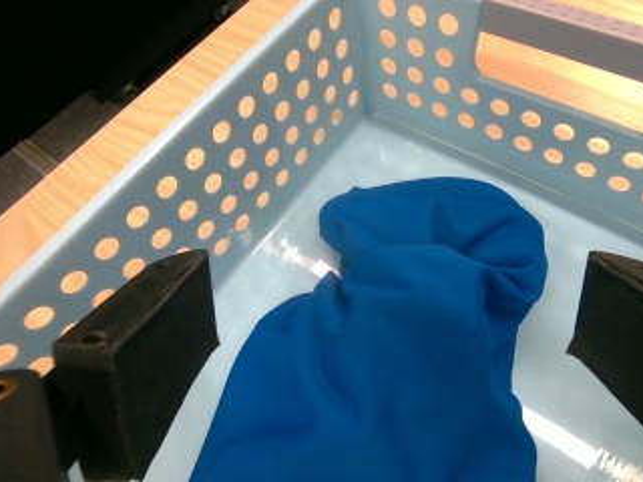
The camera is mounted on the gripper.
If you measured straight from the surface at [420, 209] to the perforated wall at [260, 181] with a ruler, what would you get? They're about 7.6cm apart.
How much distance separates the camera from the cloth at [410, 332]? That's 13.6cm.
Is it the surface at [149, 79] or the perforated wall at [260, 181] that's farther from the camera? I'd go with the surface at [149, 79].
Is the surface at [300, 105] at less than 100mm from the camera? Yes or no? no
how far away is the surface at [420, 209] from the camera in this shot About 17.4cm from the camera.
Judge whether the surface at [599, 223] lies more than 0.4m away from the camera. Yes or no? no
